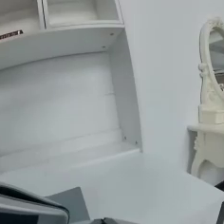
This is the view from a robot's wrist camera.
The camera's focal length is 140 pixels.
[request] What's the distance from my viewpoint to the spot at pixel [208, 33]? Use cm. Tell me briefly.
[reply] Approximately 100.5 cm.
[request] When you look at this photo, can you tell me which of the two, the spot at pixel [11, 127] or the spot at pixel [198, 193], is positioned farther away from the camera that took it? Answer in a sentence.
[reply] I think the spot at pixel [11, 127].
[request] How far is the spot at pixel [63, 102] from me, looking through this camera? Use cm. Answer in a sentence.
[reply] That's 71.5 cm.
